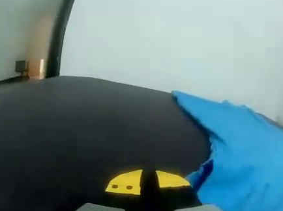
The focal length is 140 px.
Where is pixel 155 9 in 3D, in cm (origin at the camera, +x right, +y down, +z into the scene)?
(5.4, -44.7, 52.3)

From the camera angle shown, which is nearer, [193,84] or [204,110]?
[204,110]

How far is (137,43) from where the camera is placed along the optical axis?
0.58m

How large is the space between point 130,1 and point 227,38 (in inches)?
20.16

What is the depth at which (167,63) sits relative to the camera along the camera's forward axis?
596 millimetres

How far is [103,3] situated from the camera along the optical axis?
0.52m

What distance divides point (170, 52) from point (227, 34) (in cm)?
32.1

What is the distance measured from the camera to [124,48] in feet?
1.93

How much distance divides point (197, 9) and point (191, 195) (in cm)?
71.7

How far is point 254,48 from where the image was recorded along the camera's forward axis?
20.56 inches

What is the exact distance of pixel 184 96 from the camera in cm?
47.7

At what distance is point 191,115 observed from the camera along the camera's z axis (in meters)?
0.32

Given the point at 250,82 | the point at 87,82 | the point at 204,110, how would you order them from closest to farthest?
the point at 204,110 → the point at 87,82 → the point at 250,82

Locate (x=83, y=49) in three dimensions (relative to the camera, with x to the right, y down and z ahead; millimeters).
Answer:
(-288, -272, 593)

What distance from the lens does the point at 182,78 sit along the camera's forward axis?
2.008 feet

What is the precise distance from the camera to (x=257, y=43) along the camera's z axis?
1.669ft

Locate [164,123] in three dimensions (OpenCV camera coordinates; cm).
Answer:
(4.2, 3.4, 25.7)

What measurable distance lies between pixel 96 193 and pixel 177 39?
62.8 centimetres

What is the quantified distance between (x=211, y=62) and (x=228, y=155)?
0.54m

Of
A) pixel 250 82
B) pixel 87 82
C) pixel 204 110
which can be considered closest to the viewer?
pixel 204 110

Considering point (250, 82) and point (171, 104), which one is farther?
point (250, 82)

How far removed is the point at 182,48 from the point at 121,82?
0.33m

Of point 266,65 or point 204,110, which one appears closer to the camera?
point 204,110
